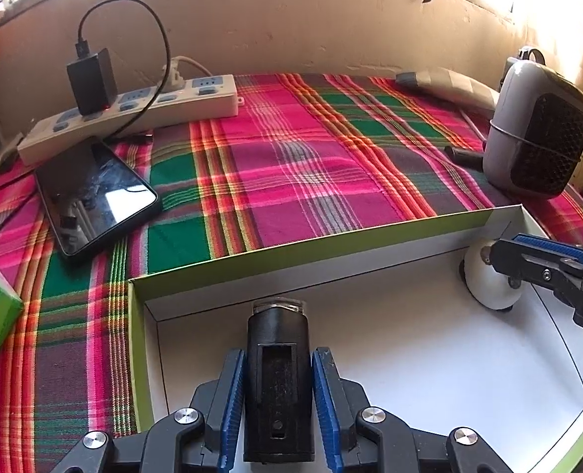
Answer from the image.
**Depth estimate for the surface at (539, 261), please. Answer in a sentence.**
The surface at (539, 261) lies at roughly 11.6 cm from the camera.

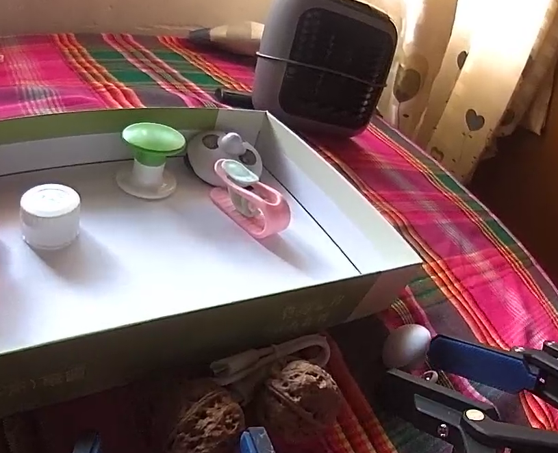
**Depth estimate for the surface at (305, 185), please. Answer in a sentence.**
The surface at (305, 185) lies at roughly 26.0 cm from the camera.

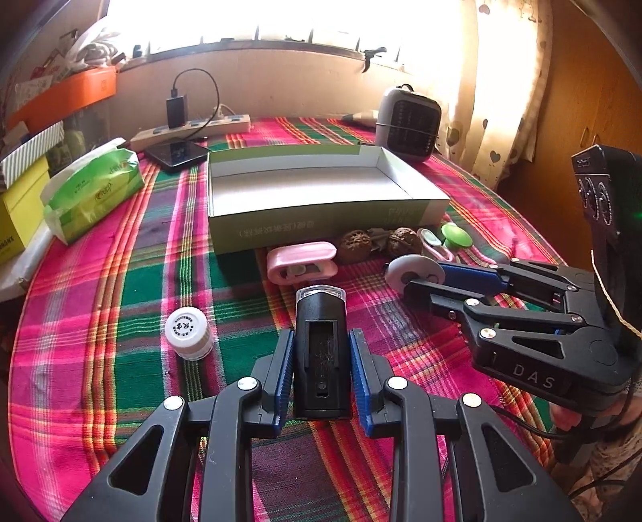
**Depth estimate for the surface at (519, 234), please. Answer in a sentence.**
The surface at (519, 234) lies at roughly 29.8 cm from the camera.

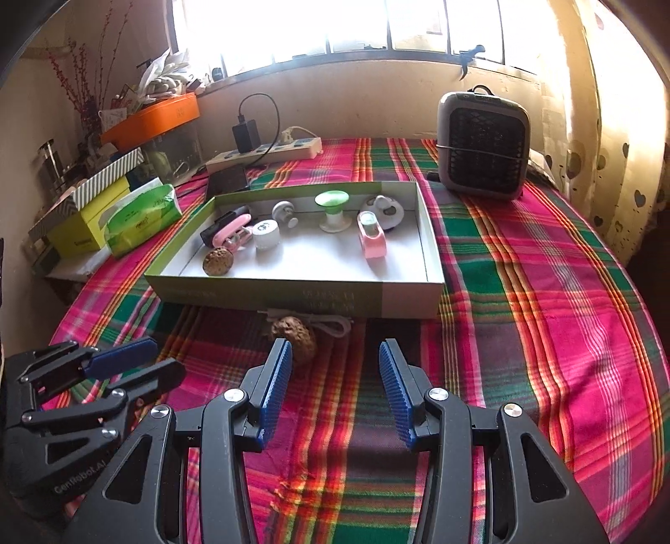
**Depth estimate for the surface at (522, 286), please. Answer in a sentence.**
The surface at (522, 286) lies at roughly 17.3 cm from the camera.

